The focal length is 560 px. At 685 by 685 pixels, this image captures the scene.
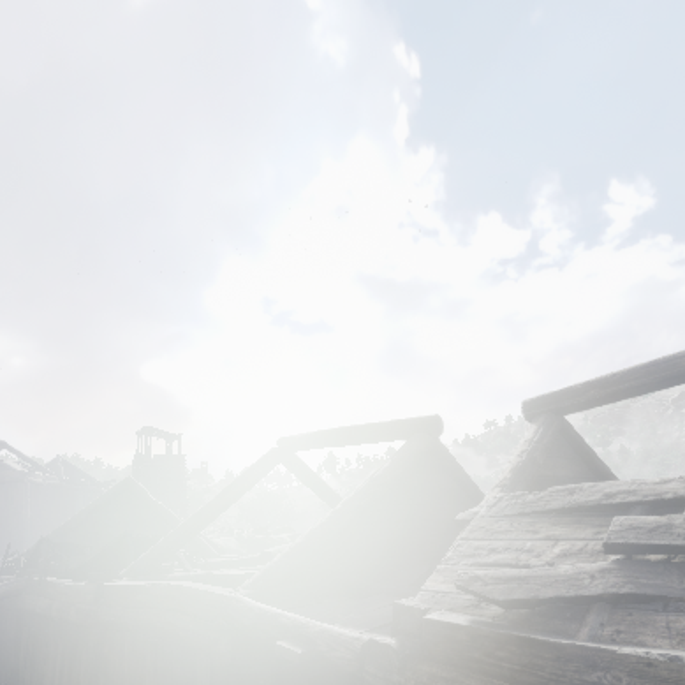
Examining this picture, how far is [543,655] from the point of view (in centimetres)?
433

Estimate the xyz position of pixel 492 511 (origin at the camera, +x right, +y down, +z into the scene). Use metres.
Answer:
(1.80, 2.12, 6.84)

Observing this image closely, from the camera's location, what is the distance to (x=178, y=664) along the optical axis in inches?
305

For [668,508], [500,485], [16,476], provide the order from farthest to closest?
[16,476] > [500,485] > [668,508]

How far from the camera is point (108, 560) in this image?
12411 millimetres

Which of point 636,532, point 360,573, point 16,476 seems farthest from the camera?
point 16,476

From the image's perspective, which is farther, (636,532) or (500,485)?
(500,485)

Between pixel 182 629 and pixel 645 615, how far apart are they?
614 cm

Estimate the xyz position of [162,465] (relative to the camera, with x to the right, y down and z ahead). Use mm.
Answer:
(-14022, 9856, 41698)

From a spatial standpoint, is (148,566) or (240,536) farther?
(240,536)

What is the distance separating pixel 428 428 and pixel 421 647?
5874 millimetres

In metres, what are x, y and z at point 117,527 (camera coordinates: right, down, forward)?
(-8.47, 7.04, 19.64)

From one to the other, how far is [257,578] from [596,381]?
591 centimetres

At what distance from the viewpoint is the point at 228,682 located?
6814mm

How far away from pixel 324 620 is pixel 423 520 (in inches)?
164

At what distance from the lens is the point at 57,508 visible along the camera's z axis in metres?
40.3

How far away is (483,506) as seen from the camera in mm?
7066

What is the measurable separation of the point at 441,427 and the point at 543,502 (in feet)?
15.0

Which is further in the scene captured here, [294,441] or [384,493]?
[294,441]

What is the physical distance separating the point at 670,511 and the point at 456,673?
8.56 ft

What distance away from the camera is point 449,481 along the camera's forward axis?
11.4 meters

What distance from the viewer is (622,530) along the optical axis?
5.13 meters

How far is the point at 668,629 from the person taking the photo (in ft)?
13.7
